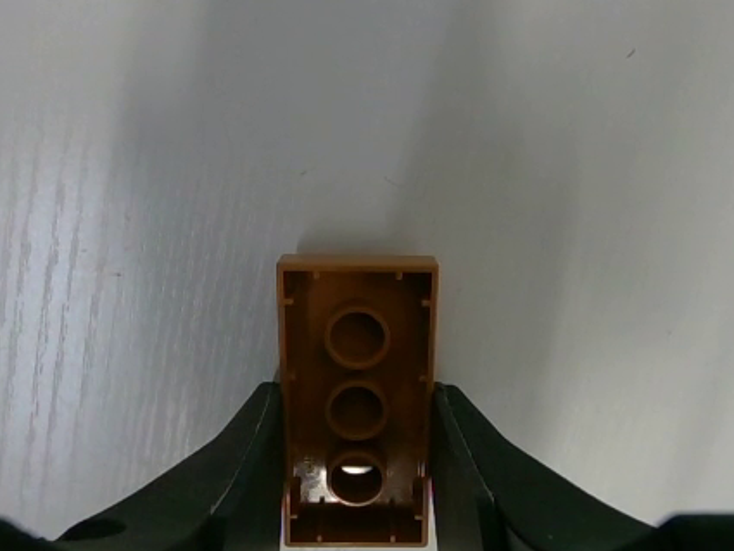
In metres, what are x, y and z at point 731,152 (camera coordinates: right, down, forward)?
(0.073, -0.024, 0.135)

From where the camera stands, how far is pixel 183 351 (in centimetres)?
14.3

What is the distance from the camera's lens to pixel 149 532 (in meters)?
0.07

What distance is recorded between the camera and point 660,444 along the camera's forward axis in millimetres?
150

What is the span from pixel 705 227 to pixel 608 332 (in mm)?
29

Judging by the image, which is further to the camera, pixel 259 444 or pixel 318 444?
pixel 318 444

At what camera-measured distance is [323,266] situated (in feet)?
0.42

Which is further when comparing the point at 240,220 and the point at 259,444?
the point at 240,220

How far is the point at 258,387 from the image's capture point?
0.453 feet

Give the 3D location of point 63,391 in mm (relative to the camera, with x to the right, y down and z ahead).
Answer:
(-65, 25, 145)

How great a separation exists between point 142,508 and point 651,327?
0.359 ft

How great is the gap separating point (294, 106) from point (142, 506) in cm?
8.0

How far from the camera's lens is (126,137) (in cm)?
13.3

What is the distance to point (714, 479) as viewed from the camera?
0.15m

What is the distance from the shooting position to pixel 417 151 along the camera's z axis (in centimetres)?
13.5

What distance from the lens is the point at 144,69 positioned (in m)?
0.13

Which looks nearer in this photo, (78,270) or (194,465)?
(194,465)

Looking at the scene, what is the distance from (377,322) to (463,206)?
29 mm

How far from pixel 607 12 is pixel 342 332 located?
0.258ft

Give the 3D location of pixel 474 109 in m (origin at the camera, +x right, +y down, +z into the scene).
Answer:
(0.021, -0.032, 0.133)

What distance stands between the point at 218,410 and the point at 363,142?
2.55 inches
